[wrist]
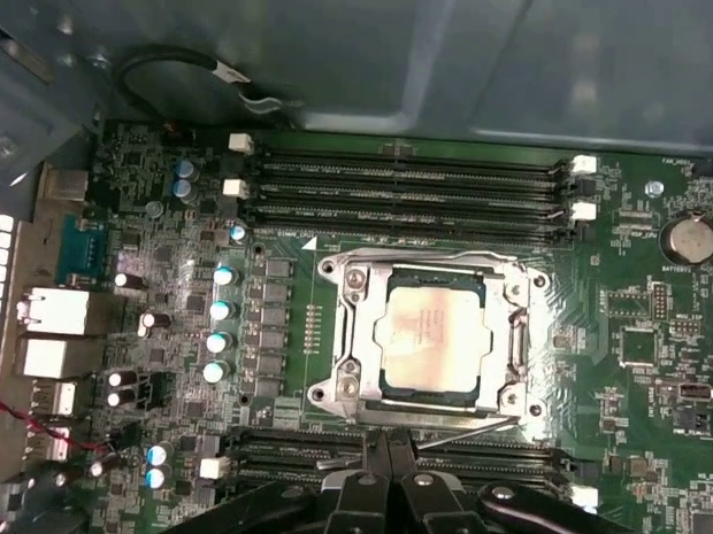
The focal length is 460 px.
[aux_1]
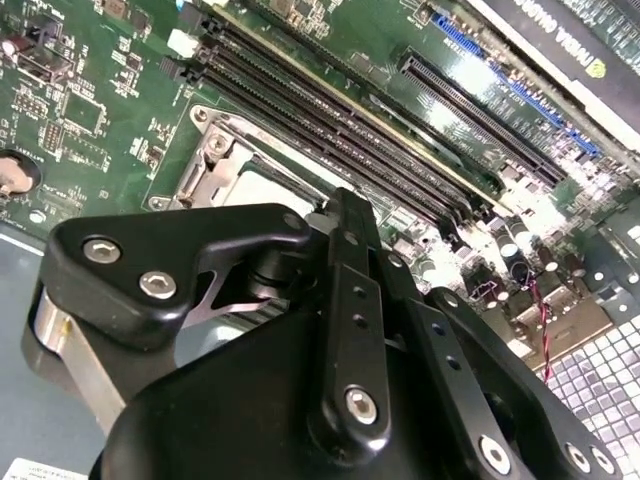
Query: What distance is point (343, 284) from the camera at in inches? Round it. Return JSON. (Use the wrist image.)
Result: {"estimate_in": 8}
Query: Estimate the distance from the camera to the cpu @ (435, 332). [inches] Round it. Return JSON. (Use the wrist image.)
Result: {"estimate_in": 8}
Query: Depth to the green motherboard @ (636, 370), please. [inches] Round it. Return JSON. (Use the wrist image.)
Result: {"estimate_in": 8}
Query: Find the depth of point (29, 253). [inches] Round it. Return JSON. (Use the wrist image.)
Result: {"estimate_in": 7}
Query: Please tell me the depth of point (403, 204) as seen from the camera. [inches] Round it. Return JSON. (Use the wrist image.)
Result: {"estimate_in": 8}
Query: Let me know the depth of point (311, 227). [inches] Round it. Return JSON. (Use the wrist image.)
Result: {"estimate_in": 8}
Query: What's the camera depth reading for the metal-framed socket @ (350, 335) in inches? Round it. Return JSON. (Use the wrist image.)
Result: {"estimate_in": 8}
